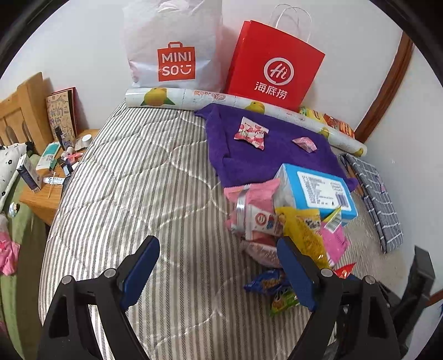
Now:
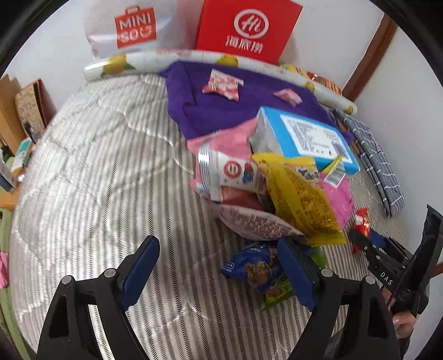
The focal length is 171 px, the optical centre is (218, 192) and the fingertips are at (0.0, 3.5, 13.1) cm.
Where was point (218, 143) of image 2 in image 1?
[251, 198]
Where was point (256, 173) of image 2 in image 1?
[276, 222]
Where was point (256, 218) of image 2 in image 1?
[273, 252]
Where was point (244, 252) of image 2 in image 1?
[261, 274]
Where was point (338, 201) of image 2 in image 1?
[332, 244]
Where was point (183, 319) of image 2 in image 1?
[211, 322]
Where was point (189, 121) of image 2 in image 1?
[226, 171]
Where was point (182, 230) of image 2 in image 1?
[217, 255]
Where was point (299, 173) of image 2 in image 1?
[305, 223]
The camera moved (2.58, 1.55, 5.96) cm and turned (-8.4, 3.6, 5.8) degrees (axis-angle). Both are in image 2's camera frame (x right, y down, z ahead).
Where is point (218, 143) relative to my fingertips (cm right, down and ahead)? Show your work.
Match in image 1: (251, 198)
Lens distortion: too large to triangulate
Depth: about 14.2 cm
Right of the camera = (x - centre x) * depth / focal length = (218 - 218) * 14.2 / 171 = 0.0 cm
Down from the camera = (y - centre y) * depth / focal length = (143 - 192) * 14.2 / 171 = -4.1 cm
Offset = (right, down, depth) - fingertips = (0.0, -4.1, 14.2) - (0.0, 3.5, 13.1) = (0.0, -7.6, 1.1) cm
If I closed now, would that point be between the fingertips? no
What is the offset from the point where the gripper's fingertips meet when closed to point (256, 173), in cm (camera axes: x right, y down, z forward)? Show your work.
Match in image 1: (276, 222)
Lens distortion: too large to triangulate
Depth: about 13.3 cm
Right of the camera = (x - centre x) * depth / focal length = (256 - 218) * 13.3 / 171 = 3.0 cm
Down from the camera = (y - centre y) * depth / focal length = (173 - 192) * 13.3 / 171 = -1.5 cm
Offset = (right, down, depth) - fingertips = (3.0, -1.5, 13.3) - (0.0, 3.5, 13.1) = (3.0, -5.0, 0.2) cm
If I closed now, would that point be between the fingertips? no
